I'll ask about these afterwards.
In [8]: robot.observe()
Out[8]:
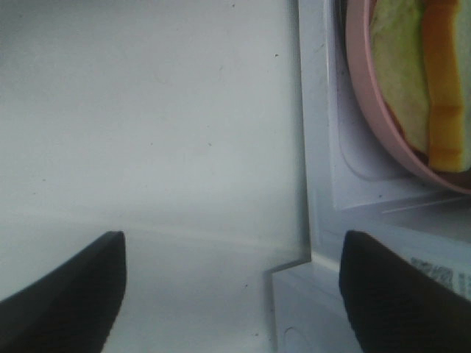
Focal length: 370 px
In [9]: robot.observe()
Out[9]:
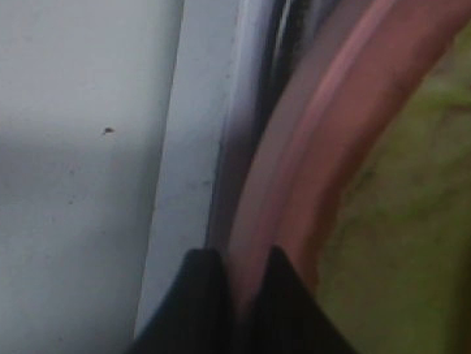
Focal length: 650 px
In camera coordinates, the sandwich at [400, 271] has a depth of 0.128 m.
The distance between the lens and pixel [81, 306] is 0.186 m.
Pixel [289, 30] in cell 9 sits 0.131 m from the camera.
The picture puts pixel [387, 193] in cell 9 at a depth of 0.127 m.
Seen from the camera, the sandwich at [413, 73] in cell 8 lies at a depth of 0.228 m.
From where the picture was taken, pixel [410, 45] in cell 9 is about 0.124 m away.
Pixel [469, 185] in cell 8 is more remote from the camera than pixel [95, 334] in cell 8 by 0.137 m.
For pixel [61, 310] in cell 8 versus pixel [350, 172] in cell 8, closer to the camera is pixel [61, 310] in cell 8.
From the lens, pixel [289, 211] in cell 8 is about 0.284 m away.
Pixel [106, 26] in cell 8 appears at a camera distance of 0.227 m.
